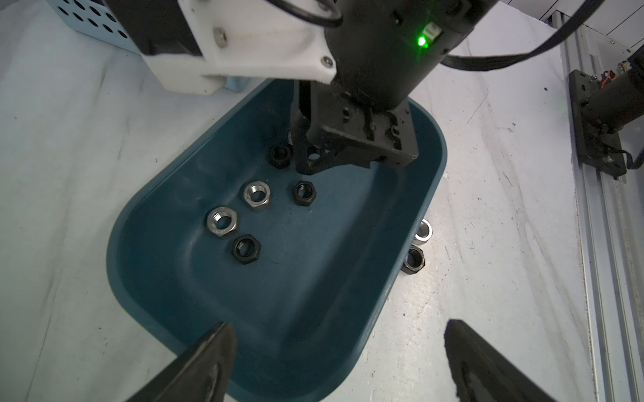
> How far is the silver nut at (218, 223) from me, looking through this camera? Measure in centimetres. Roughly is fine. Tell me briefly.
19 cm.
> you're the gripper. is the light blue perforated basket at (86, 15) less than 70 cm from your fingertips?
Yes
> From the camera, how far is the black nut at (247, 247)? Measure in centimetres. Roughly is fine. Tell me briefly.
Its depth is about 19 cm.
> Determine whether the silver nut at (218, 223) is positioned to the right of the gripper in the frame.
No
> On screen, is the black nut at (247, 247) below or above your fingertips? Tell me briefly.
In the photo, the black nut at (247, 247) is above the fingertips.
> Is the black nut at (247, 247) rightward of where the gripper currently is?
No
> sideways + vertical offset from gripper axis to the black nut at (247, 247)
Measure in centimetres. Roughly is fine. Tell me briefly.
Move 7 cm left and 3 cm down.
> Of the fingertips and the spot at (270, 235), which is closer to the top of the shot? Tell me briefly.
The spot at (270, 235) is closer to the top edge than the fingertips.
